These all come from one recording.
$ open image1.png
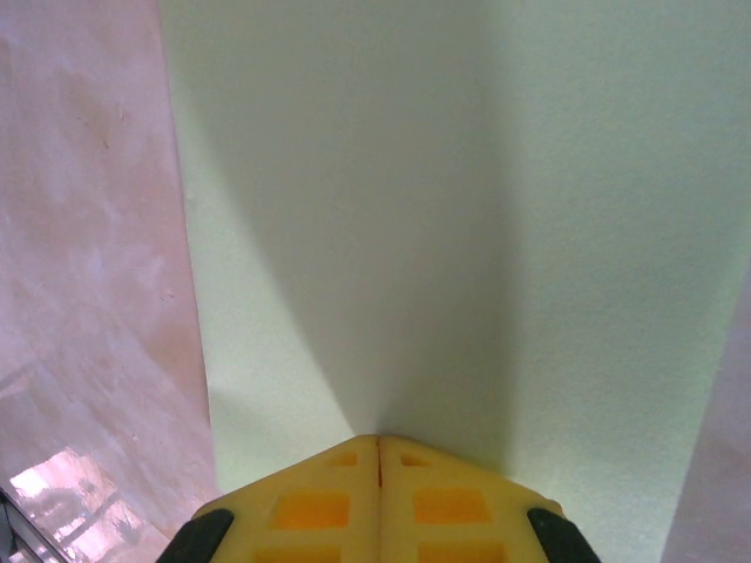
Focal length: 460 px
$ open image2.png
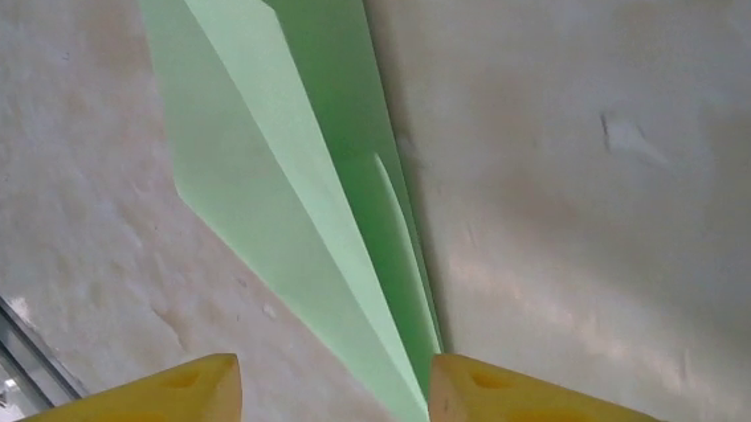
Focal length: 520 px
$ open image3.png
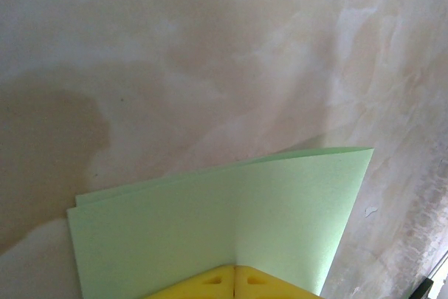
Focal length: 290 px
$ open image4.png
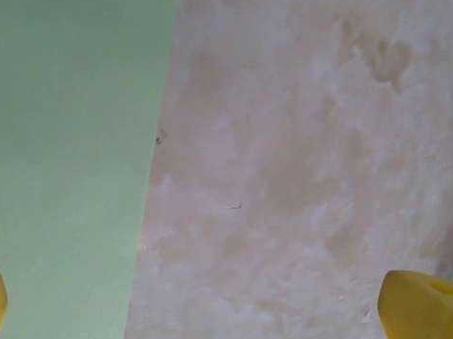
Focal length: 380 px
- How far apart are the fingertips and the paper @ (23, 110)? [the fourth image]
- 2.8 inches
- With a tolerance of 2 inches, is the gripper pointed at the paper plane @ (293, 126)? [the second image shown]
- Yes
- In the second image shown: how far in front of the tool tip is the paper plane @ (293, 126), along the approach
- 3.3 inches
